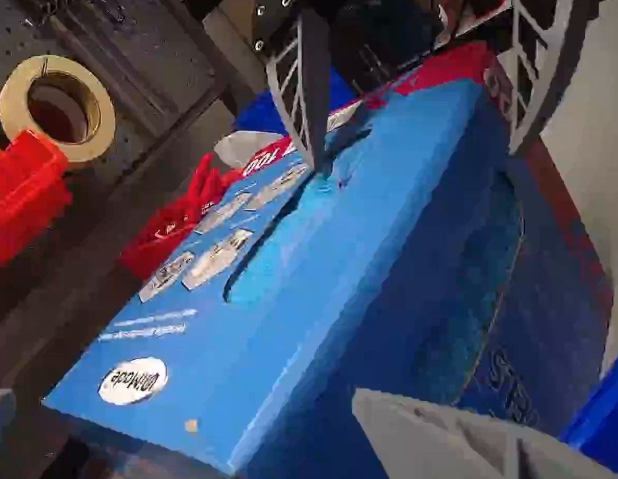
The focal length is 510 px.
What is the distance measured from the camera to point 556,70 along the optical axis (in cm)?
17.5

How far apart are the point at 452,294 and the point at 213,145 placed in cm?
65.4

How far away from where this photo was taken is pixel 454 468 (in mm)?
84

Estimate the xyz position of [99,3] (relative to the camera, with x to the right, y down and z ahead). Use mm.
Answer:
(-287, -345, 675)

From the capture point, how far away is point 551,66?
0.574 feet

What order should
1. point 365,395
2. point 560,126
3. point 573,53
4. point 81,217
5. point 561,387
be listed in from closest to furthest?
1. point 365,395
2. point 573,53
3. point 561,387
4. point 560,126
5. point 81,217

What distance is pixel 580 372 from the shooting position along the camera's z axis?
27.4 centimetres

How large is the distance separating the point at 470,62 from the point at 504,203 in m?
0.068

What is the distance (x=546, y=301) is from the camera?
0.828 feet

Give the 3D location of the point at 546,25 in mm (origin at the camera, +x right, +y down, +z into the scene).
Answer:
(81, -72, 178)

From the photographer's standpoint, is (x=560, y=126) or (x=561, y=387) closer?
(x=561, y=387)

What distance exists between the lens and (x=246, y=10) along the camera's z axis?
3.561 ft

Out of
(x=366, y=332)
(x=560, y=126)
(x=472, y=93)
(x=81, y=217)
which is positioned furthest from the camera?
(x=81, y=217)

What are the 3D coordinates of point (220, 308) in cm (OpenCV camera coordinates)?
(-3.3, 2.7, 20.0)

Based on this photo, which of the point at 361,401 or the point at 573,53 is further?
the point at 573,53

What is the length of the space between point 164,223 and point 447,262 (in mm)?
461

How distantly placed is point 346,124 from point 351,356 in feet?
0.540

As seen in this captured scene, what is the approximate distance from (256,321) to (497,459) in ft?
0.330

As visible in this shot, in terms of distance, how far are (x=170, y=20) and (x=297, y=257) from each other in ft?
2.400

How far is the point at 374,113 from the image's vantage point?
27.0cm

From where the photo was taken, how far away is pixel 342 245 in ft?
0.606

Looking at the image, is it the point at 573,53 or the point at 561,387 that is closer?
the point at 573,53

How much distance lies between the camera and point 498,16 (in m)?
0.913
